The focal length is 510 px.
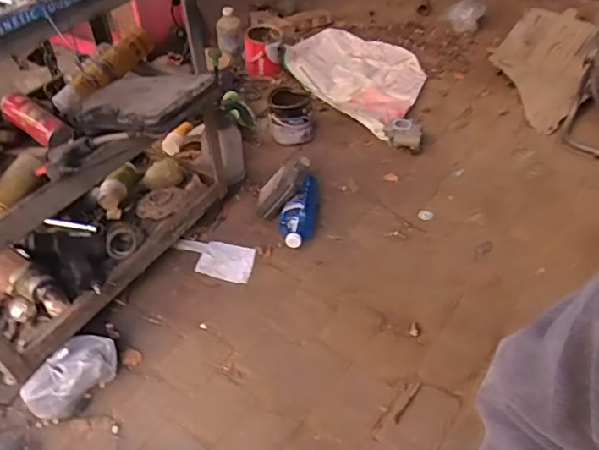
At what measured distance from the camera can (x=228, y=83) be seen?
5.868 feet

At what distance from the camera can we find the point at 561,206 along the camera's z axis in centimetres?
152.5

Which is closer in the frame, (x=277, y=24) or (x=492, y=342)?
(x=492, y=342)

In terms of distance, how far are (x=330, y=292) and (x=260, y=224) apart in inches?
11.88

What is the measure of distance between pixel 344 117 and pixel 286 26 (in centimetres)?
46.9

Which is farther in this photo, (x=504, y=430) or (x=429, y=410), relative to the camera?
(x=429, y=410)

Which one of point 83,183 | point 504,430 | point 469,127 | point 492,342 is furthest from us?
point 469,127

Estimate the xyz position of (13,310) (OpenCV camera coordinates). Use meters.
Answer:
(-0.602, 0.179, 1.066)

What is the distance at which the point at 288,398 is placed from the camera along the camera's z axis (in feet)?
3.509

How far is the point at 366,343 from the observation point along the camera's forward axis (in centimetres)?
116.0

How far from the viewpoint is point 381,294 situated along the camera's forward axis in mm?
1267

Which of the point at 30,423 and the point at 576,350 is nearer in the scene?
the point at 576,350

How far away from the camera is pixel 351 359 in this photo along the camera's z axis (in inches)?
44.36

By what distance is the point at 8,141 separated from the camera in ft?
3.350

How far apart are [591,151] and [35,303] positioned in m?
1.728

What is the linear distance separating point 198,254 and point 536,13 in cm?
184.6

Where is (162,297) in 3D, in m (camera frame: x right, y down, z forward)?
(-0.343, 0.180, 1.260)

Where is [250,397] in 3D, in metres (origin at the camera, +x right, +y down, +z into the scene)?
(-0.103, 0.365, 1.067)

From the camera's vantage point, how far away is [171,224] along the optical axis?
125.9cm

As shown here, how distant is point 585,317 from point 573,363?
3.4 centimetres

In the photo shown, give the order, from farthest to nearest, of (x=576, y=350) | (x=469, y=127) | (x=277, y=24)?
(x=277, y=24), (x=469, y=127), (x=576, y=350)

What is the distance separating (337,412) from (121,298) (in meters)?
0.585

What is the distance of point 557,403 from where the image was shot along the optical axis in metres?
0.315
